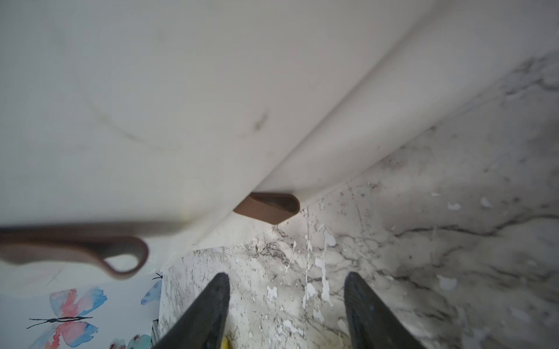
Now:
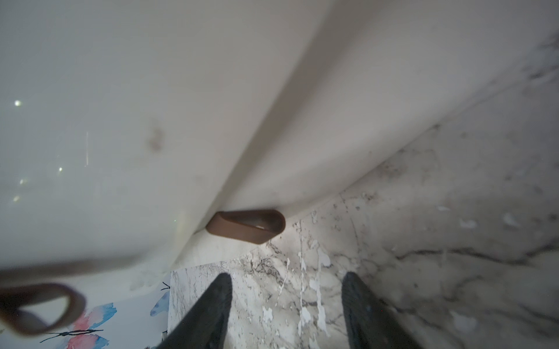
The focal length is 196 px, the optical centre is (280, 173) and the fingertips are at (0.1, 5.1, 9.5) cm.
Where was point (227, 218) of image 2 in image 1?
[255, 198]
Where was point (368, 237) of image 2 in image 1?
[371, 220]
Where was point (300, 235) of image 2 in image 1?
[307, 220]
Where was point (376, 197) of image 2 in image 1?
[379, 185]
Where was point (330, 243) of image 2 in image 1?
[336, 226]
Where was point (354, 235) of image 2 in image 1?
[358, 218]
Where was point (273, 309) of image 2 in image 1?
[278, 288]
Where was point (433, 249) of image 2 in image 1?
[425, 227]
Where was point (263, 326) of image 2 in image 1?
[267, 304]
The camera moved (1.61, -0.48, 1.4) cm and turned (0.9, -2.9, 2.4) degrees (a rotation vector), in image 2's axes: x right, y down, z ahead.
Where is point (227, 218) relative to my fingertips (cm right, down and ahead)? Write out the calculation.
In image 1: (255, 198)
Lens distortion: small
Without the rotation = (255, 198) rotated by (-0.9, 2.9, -2.4) degrees = (266, 202)
Disparity in x = 266 − 227 = 39 px
Pixels from centre = 266 − 280 = -14 px
Depth = (focal length × move right − pixels from centre × move ahead) ÷ disparity = (196 × 1.61 − (-14) × 1.4) ÷ 39 = (315.56 − (-19.6)) ÷ 39 = 335.16 ÷ 39 = 8.6 cm
Right of the camera ≈ -2.3 cm
Down from the camera ≈ 1.8 cm
From the fingertips = (right, down, depth) − fingertips = (-2.3, 1.8, 8.6) − (0.1, 5.1, 9.5) = (-2.4, -3.3, -0.9) cm
Between the fingers? no
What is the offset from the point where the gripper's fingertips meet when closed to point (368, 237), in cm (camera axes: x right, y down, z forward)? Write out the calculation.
In image 1: (371, 220)
Lens distortion: small
Without the rotation = (371, 220) rotated by (-0.9, 2.9, -2.4) degrees = (386, 220)
Disparity in x = 386 − 368 = 18 px
Pixels from centre = 386 − 280 = 106 px
Depth = (focal length × move right − pixels from centre × move ahead) ÷ disparity = (196 × 1.61 − 106 × 1.4) ÷ 18 = (315.56 − 148.4) ÷ 18 = 167.16 ÷ 18 = 9.3 cm
Right of the camera = (x − centre x) × depth ÷ focal length = (368 − 280) × 9.3 ÷ 196 = 4.2 cm
Down from the camera = (y − centre y) × depth ÷ focal length = (237 − 173) × 9.3 ÷ 196 = 3.0 cm
From the fingertips = (right, down, depth) − fingertips = (4.2, 3.0, 9.3) − (0.1, 5.1, 9.5) = (4.1, -2.1, -0.2) cm
Between the fingers? no
